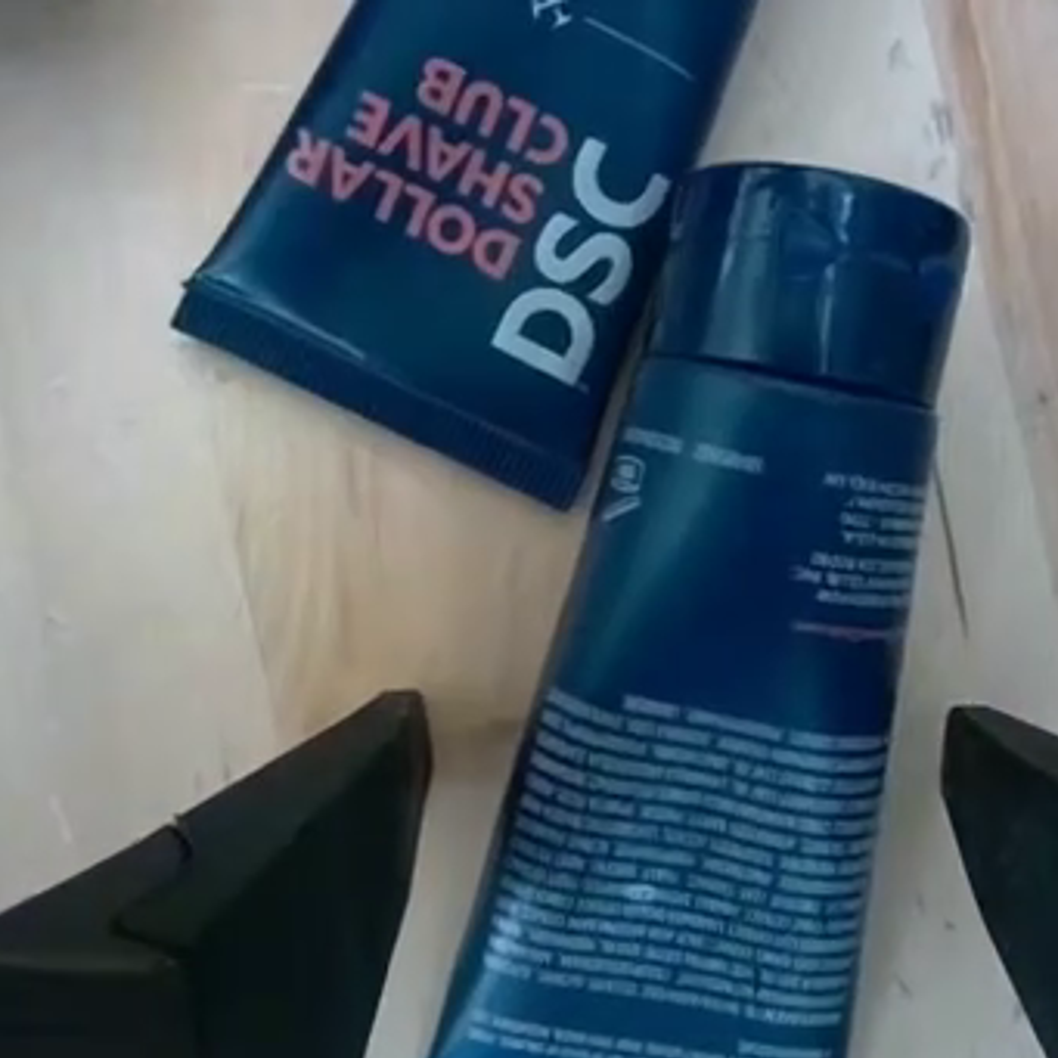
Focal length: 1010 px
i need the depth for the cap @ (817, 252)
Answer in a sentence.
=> Along the camera's viewing axis, the cap @ (817, 252) is 8.5cm out.
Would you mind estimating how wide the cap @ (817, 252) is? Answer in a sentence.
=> Measured across, the cap @ (817, 252) comes to 1.8cm.
